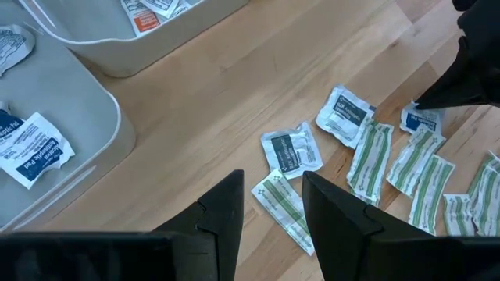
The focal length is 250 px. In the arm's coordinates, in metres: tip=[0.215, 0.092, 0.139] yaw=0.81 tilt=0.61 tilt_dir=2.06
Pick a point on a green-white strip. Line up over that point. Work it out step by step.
Green-white strip: pixel (283, 207)
Where the gripper would land: (231, 195)
Error right in the picture ≈ 0.050 m
Error up in the picture ≈ -0.012 m
Picture right, in the arm's axes = (cos(yaw), sin(yaw)) = (cos(0.81), sin(0.81)) = (0.689, 0.724)
Picture up, in the arm's axes = (-sin(yaw), cos(yaw)) = (-0.724, 0.689)
Move = error right × picture right + error up × picture up = 0.050 × (0.689, 0.724) + (-0.012) × (-0.724, 0.689) = (0.043, 0.028) m
New position = tip + move = (0.215, 0.092) + (0.043, 0.028) = (0.258, 0.120) m
Length of the move = √(0.043² + 0.028²) = 0.051 m
Lined up before the move (within 0.02 m)? 0.051 ≥ 0.02, so no
